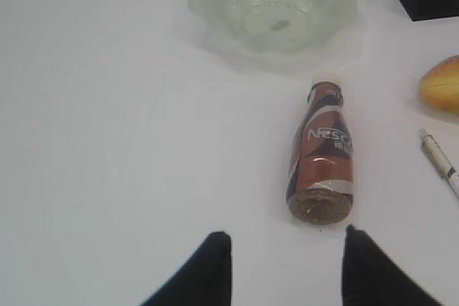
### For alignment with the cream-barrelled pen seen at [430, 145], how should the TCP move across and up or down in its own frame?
14.9 cm to the right, then 8.3 cm down

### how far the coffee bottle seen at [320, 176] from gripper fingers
roughly 24.0 cm

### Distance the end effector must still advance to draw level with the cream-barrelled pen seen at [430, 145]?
roughly 31.3 cm

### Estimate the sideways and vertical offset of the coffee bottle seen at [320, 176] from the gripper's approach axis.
3.0 cm to the right, then 7.8 cm down

